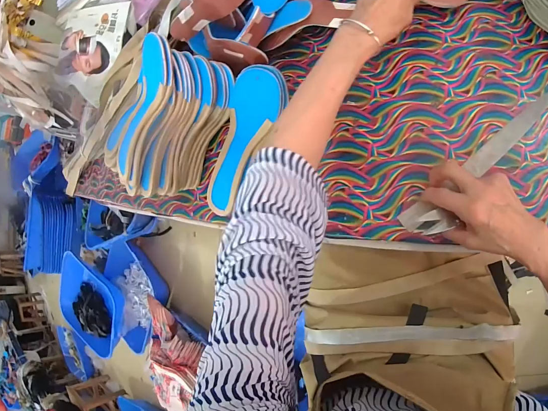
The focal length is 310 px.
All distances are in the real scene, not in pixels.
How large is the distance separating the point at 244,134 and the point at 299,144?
6.29 inches

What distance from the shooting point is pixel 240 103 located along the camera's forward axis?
43.6 cm

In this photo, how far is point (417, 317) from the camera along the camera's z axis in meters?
0.411

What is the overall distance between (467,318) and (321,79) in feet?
1.343

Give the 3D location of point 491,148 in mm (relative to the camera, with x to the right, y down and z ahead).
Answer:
(256, -63, 298)

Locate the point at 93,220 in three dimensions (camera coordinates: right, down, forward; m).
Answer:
(-0.944, 0.101, 1.420)

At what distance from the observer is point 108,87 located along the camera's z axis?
2.073 ft

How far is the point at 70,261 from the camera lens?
1.577 meters

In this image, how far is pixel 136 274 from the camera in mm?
1596

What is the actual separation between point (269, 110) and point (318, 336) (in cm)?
36.0

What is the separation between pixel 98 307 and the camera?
156.6cm

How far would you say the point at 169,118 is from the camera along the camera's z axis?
1.394ft

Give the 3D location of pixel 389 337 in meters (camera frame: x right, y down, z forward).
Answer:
(0.161, 0.202, 0.412)

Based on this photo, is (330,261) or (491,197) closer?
(491,197)

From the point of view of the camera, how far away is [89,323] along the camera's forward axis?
1.500 meters

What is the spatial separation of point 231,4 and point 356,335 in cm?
52.4

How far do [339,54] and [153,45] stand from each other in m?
0.252

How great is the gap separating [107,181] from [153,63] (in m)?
0.442

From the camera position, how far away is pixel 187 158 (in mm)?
492
